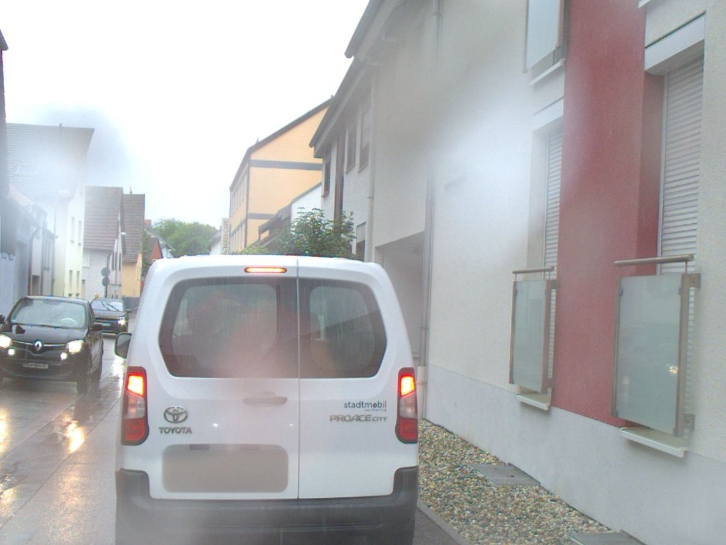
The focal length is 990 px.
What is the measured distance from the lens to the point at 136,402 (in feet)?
17.6

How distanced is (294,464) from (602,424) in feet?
10.1

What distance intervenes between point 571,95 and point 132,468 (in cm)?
512

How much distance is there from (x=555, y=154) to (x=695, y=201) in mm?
2967

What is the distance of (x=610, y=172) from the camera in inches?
302

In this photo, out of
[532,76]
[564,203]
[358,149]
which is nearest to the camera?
[564,203]

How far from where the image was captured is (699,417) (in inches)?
236

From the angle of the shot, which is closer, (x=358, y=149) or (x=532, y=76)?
(x=532, y=76)

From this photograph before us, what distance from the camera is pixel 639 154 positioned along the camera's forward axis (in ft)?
23.5

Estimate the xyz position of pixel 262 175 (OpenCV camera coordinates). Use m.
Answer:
(-5.52, -5.04, 54.20)

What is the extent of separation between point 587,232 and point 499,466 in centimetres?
266

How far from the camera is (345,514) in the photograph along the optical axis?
5.41 metres

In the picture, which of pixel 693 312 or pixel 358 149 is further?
pixel 358 149

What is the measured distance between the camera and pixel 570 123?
28.3 feet

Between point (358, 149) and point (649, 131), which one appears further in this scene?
point (358, 149)

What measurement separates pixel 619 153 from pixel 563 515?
2.66 meters

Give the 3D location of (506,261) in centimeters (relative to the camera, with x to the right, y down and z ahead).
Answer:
(150, -11, 1040)

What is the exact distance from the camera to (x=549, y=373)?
8.50 meters

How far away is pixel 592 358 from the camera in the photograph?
7863mm

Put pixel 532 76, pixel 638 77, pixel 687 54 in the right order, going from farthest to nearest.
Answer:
pixel 532 76
pixel 638 77
pixel 687 54

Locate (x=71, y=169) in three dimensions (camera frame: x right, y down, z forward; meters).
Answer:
(-16.03, -5.39, 54.13)

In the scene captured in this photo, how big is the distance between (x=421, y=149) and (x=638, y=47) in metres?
8.22

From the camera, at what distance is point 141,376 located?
536 cm
